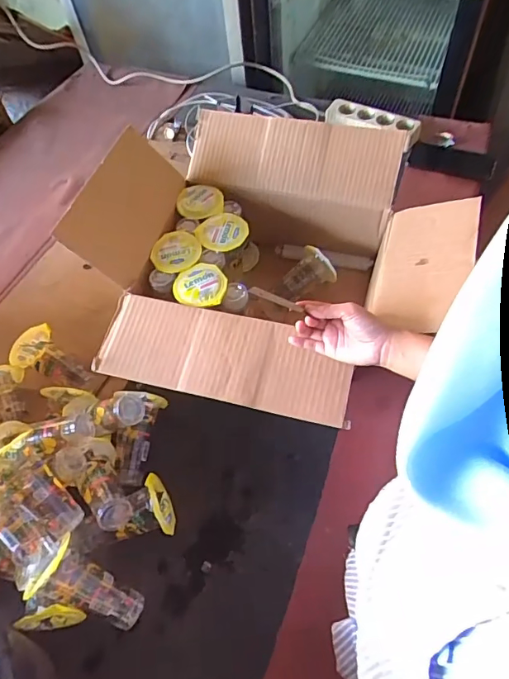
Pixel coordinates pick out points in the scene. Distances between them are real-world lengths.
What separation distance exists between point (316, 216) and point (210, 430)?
38.4 cm

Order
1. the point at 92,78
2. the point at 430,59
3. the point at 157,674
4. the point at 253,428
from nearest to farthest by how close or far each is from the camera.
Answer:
the point at 157,674 < the point at 253,428 < the point at 92,78 < the point at 430,59

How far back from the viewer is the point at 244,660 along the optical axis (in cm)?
53.6

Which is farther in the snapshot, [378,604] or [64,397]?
[64,397]

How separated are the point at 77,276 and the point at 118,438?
1.153 feet

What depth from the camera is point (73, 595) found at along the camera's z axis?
51.9 cm

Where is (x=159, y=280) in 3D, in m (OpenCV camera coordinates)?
(-0.137, -0.085, 0.670)

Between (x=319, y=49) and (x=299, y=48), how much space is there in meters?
0.06

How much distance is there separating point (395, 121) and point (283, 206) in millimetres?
424

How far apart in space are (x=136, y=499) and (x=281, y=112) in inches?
36.13

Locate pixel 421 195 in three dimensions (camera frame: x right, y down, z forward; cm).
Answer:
(33.9, -29.2, 95.0)

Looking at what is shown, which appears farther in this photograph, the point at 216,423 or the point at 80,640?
the point at 216,423

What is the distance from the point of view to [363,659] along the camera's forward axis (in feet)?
1.13

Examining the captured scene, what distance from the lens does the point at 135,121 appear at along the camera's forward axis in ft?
3.87

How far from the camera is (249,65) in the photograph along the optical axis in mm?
1168

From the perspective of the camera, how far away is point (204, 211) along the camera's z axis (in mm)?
738

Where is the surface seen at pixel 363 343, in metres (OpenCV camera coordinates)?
(0.126, 0.004, 0.541)

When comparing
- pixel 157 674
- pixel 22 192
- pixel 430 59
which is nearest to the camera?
pixel 157 674

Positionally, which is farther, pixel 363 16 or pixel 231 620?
pixel 363 16

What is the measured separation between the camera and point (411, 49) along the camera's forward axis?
135.9cm

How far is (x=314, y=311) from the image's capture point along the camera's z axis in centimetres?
54.6

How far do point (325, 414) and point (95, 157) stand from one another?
826 mm

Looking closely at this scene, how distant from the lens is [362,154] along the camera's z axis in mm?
719
